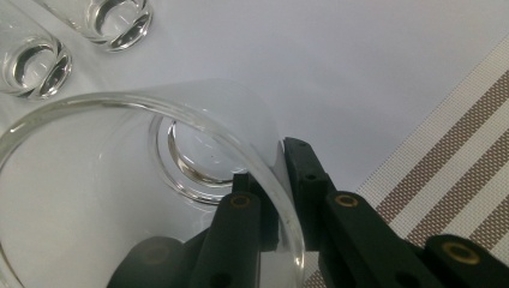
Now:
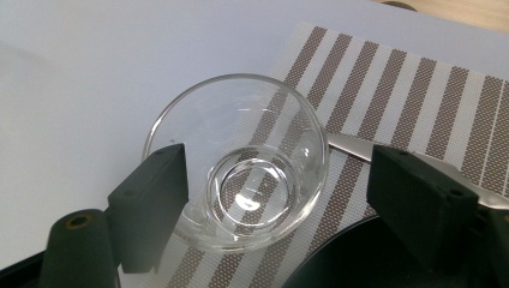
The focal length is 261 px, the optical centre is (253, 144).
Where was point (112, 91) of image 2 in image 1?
[290, 28]
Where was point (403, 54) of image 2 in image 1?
out of view
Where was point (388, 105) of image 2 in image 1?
out of view
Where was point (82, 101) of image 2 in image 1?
[256, 31]
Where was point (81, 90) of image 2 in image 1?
[255, 18]
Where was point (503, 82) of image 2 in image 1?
out of view
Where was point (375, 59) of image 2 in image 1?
out of view
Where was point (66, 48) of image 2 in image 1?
out of view
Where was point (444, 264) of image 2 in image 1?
on the gripper
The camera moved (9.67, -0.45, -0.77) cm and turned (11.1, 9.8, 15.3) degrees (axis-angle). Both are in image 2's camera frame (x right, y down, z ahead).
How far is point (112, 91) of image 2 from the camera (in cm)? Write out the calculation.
Match in image 1: (290, 28)
Lens distortion: small
Corrected for the turn = (290, 28) rotated by (-11.1, -9.8, -15.3) degrees = (221, 85)
Disparity in x = 221 - 112 = 109 px
Pixels from centre = 221 - 253 = -32 px
Depth = (focal length * move right - pixels from centre * move ahead) / disparity = (261 * 9.67 - (-32) * (-0.77)) / 109 = (2523.87 - 24.64) / 109 = 2499.23 / 109 = 22.9 cm
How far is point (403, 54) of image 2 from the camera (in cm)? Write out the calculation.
Match in image 1: out of view, so can't triangulate
Estimated depth ~ 20.9 cm
